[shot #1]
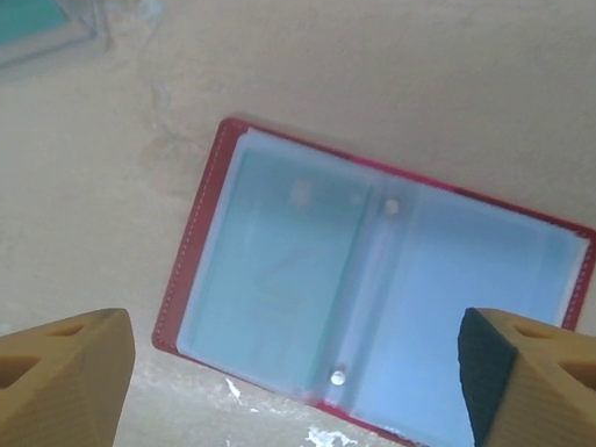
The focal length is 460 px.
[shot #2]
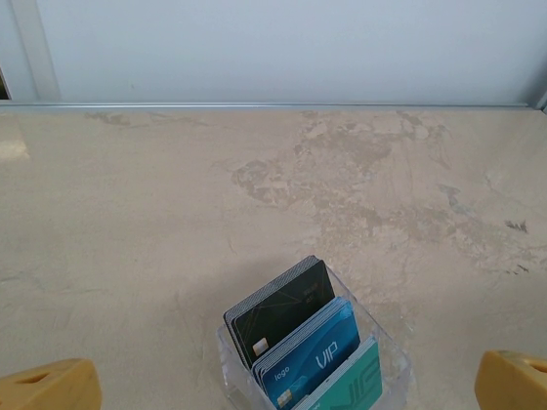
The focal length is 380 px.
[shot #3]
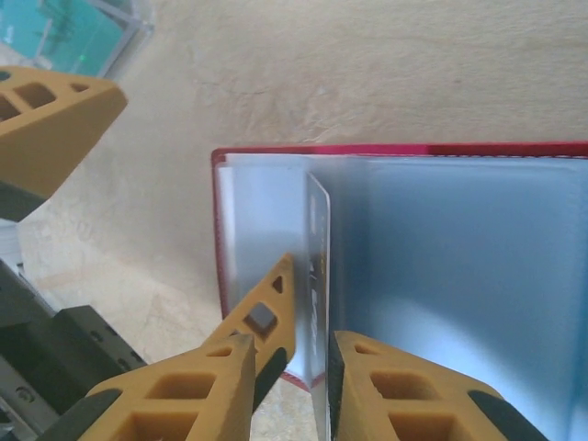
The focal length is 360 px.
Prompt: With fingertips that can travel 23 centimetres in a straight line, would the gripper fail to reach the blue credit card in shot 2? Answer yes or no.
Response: No

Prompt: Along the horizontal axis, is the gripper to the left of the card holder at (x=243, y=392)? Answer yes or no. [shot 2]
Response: No

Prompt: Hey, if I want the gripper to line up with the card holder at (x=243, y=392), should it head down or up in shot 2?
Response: Down

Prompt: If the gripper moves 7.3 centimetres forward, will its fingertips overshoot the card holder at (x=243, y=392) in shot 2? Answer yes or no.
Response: No

